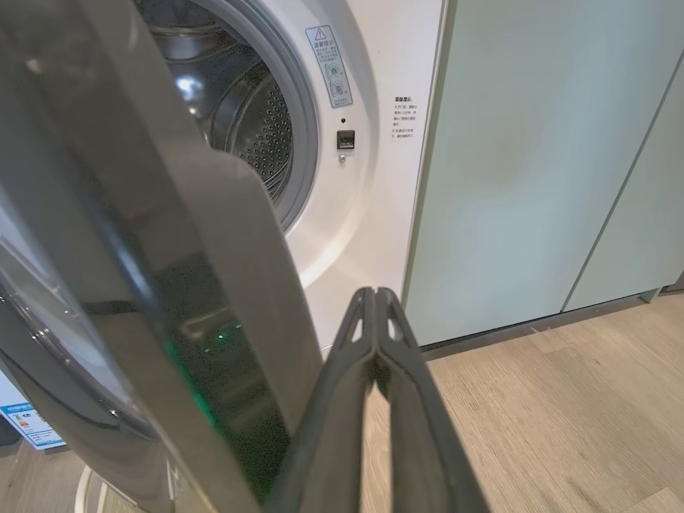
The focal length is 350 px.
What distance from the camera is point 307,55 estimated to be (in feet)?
1.138

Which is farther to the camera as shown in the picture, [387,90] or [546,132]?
[546,132]

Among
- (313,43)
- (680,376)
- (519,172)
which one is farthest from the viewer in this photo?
(680,376)

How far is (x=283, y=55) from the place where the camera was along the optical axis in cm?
34.0

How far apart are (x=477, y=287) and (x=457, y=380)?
21.6cm

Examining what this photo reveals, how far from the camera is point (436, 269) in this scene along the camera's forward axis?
0.552 metres

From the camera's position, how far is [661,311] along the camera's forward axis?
0.872m

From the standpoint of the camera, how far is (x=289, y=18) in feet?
1.065

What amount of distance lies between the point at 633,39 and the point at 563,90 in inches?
4.71

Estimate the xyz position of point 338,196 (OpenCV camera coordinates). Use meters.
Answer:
(-0.004, -0.076, 0.447)

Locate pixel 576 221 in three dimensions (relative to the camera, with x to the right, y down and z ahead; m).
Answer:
(0.422, -0.063, 0.585)

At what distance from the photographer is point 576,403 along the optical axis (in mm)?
649

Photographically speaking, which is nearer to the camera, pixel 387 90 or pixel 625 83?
pixel 387 90

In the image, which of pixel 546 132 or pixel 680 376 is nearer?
pixel 546 132

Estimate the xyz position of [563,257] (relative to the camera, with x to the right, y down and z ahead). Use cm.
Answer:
(43.1, 0.3, 63.5)

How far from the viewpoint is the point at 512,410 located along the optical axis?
2.104ft

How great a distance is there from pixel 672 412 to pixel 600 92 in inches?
25.77

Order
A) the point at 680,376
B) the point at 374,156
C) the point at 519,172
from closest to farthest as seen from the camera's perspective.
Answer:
the point at 374,156 → the point at 519,172 → the point at 680,376

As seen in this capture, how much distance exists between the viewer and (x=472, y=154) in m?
0.444

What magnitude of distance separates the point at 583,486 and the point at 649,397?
0.973ft

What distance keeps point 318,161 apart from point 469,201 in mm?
225

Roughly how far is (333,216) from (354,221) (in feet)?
0.092

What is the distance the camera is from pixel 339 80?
0.368 m
